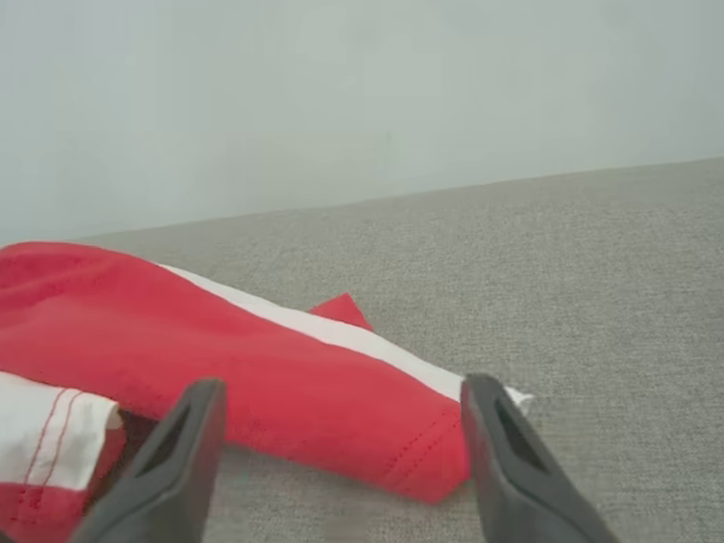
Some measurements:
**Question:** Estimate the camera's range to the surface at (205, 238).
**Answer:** around 364 mm

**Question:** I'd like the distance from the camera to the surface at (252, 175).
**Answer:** around 564 mm

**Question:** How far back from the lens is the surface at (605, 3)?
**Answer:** around 449 mm

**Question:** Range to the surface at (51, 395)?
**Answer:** around 167 mm

